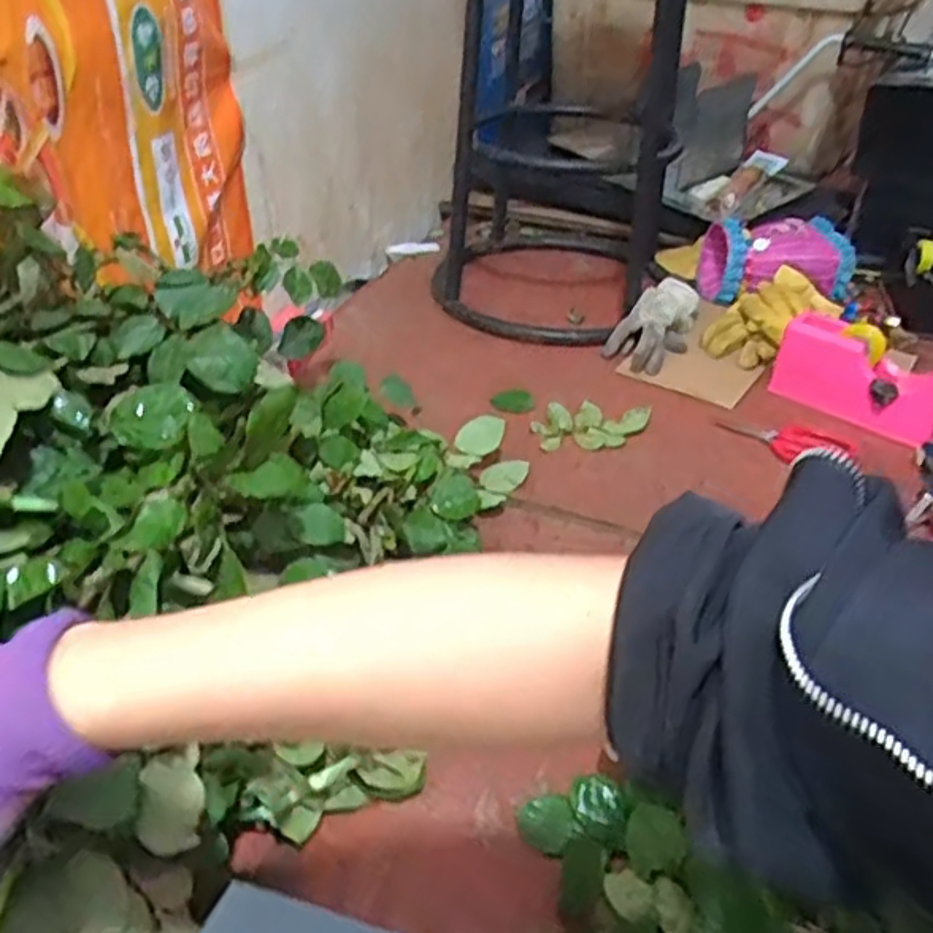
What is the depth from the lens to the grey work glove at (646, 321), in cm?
121.4
